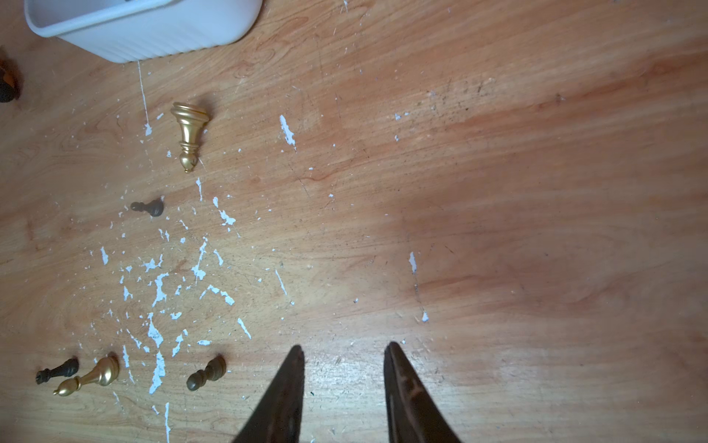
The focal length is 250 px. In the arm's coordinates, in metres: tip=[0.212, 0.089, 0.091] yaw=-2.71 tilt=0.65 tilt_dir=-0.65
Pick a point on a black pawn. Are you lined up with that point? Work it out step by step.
Black pawn: at (57, 371)
Spot straight below the gripper: (387, 306)
Error right in the picture ≈ -0.351 m
Error up in the picture ≈ -0.092 m
Picture right, in the arm's axes = (cos(yaw), sin(yaw)) = (cos(-2.71), sin(-2.71)) = (-0.908, -0.418)
Picture up, in the arm's axes = (-sin(yaw), cos(yaw)) = (0.418, -0.908)
Move = error right × picture right + error up × picture up = -0.351 × (-0.908, -0.418) + (-0.092) × (0.418, -0.908) = (0.280, 0.230) m
Target = tip + move = (0.212, 0.089) + (0.280, 0.230) = (0.492, 0.319) m
Length of the move = √(0.280² + 0.230²) = 0.362 m
Lined up (within 0.02 m)? 0.362 ≥ 0.02, so no
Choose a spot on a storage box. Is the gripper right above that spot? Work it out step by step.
Storage box: at (153, 34)
Spot straight below the gripper: (387, 306)
Error right in the picture ≈ -0.196 m
Error up in the picture ≈ 0.207 m
Picture right, in the arm's axes = (cos(yaw), sin(yaw)) = (cos(-2.71), sin(-2.71)) = (-0.908, -0.418)
Picture up, in the arm's axes = (-sin(yaw), cos(yaw)) = (0.418, -0.908)
Move = error right × picture right + error up × picture up = -0.196 × (-0.908, -0.418) + 0.207 × (0.418, -0.908) = (0.264, -0.106) m
Target = tip + move = (0.212, 0.089) + (0.264, -0.106) = (0.476, -0.017) m
Length of the move = √(0.264² + (-0.106)²) = 0.284 m
Lined up (within 0.02 m)? 0.284 ≥ 0.02, so no
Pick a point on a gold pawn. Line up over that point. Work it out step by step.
Gold pawn: at (89, 377)
Spot straight below the gripper: (387, 306)
Error right in the picture ≈ -0.285 m
Error up in the picture ≈ -0.084 m
Picture right, in the arm's axes = (cos(yaw), sin(yaw)) = (cos(-2.71), sin(-2.71)) = (-0.908, -0.418)
Picture up, in the arm's axes = (-sin(yaw), cos(yaw)) = (0.418, -0.908)
Move = error right × picture right + error up × picture up = -0.285 × (-0.908, -0.418) + (-0.084) × (0.418, -0.908) = (0.224, 0.195) m
Target = tip + move = (0.212, 0.089) + (0.224, 0.195) = (0.436, 0.284) m
Length of the move = √(0.224² + 0.195²) = 0.297 m
Already lined up (within 0.02 m)? 0.297 ≥ 0.02, so no
